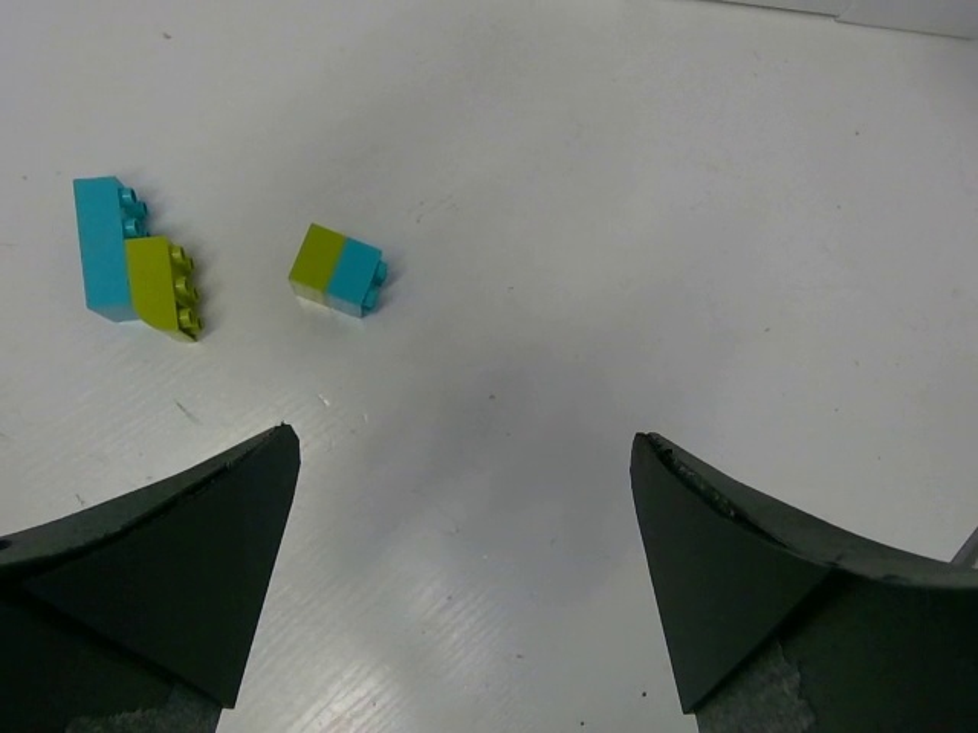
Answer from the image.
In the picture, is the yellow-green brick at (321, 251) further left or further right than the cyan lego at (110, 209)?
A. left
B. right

B

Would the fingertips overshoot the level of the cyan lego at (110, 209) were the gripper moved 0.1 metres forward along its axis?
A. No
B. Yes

A

